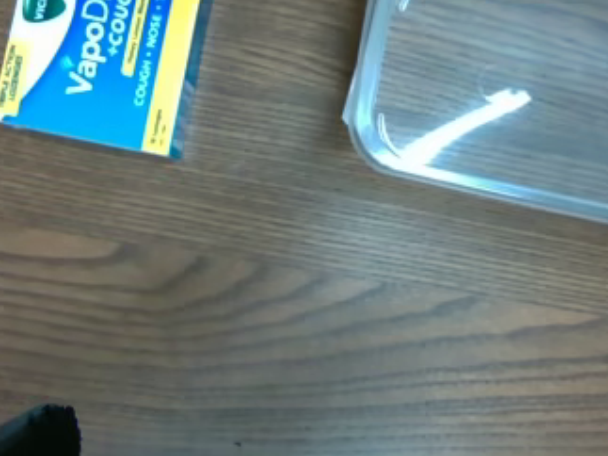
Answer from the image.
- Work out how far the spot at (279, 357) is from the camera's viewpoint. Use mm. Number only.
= 317
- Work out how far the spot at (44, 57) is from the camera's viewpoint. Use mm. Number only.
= 287
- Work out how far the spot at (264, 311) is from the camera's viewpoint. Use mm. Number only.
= 317
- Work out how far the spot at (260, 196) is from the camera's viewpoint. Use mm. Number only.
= 316
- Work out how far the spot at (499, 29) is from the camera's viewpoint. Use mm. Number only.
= 315
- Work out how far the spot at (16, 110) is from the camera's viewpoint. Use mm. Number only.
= 288
